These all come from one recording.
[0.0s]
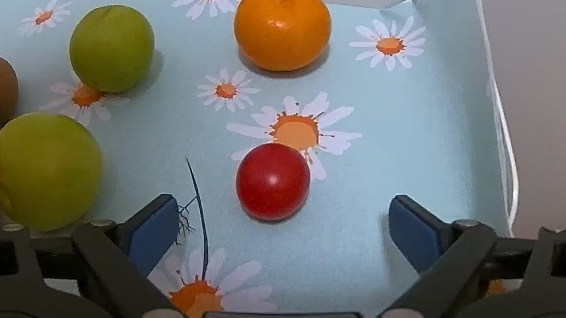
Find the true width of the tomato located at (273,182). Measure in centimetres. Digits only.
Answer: 3.2
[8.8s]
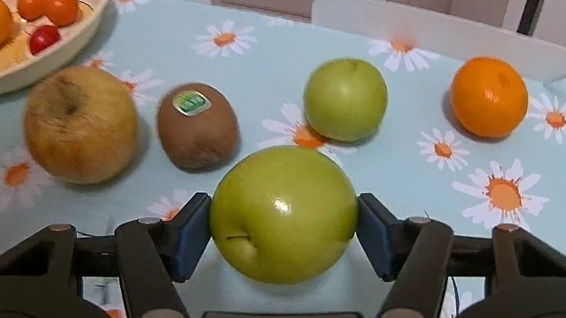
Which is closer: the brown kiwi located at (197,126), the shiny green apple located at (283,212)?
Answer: shiny green apple
